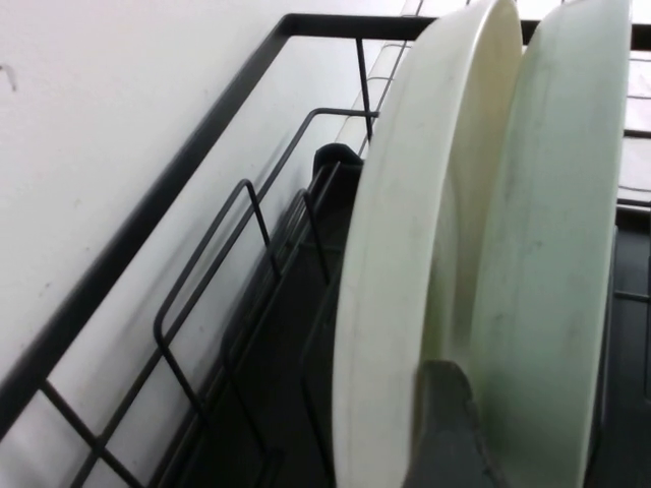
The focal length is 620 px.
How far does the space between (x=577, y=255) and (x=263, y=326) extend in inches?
10.43

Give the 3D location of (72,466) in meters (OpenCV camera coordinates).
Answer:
(-0.103, 0.088, 0.253)

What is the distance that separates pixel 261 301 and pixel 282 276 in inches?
0.88

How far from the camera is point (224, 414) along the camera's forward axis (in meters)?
0.32

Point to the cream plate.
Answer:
[397, 253]

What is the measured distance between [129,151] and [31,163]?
48 mm

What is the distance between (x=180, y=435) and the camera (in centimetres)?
31.6

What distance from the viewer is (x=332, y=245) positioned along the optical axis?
391 millimetres

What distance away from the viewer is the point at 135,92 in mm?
249

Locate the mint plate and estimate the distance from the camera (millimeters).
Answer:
(550,253), 110 millimeters

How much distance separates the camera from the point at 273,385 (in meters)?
0.33

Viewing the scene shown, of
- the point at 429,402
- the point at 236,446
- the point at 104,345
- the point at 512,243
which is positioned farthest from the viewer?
the point at 236,446

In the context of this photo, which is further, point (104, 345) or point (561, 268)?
point (104, 345)

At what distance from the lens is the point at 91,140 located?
0.759ft

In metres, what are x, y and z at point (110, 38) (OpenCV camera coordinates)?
(-0.080, -0.078, 0.230)

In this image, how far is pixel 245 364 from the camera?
1.116 feet

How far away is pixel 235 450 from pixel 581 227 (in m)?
0.24

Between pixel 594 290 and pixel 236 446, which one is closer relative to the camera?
pixel 594 290

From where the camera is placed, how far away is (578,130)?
117 millimetres
